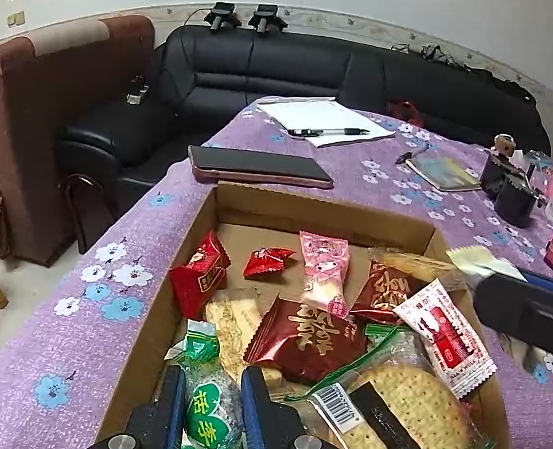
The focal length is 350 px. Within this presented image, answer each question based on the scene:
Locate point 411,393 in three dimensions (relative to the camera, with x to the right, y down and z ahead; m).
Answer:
(0.073, 0.082, 0.158)

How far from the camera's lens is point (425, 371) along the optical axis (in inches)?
6.68

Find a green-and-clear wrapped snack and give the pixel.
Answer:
(210, 422)

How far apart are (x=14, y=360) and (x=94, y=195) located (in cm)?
116.8

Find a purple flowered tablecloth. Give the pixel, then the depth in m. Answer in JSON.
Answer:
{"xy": [55, 347], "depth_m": 0.176}

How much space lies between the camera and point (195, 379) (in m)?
0.11

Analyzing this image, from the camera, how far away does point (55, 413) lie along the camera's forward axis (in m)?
0.14

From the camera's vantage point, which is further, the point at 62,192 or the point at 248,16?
the point at 248,16

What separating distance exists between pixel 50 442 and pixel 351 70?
1511 mm

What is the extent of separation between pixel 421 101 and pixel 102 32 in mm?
1340

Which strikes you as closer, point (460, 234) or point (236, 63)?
point (460, 234)

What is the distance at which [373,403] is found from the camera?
0.491 ft

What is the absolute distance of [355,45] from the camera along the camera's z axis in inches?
55.57

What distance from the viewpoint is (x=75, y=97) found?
1.14 meters

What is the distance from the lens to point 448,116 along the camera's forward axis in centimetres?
136.7

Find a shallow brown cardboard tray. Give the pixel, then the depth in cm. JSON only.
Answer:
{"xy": [417, 227], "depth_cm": 30.1}

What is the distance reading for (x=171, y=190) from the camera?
1.114 feet

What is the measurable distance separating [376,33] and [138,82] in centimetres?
111.9

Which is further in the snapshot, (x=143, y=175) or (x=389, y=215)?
(x=143, y=175)

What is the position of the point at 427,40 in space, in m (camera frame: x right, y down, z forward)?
(0.752, -0.898, 1.421)
